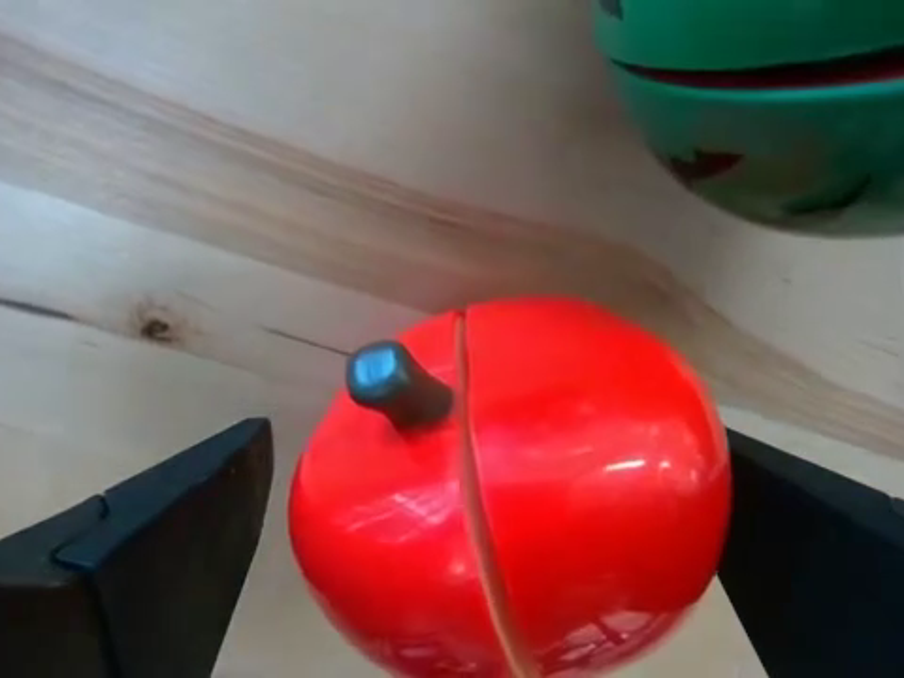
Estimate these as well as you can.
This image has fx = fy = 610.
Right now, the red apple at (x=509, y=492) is 0.039 m from the gripper tips.
